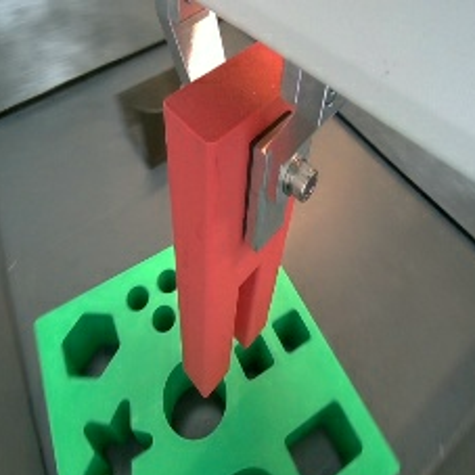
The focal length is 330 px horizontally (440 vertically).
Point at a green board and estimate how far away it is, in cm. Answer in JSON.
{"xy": [293, 427], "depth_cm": 25.7}
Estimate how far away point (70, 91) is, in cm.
56.4
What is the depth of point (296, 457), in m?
0.293
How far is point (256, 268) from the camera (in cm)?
18.7
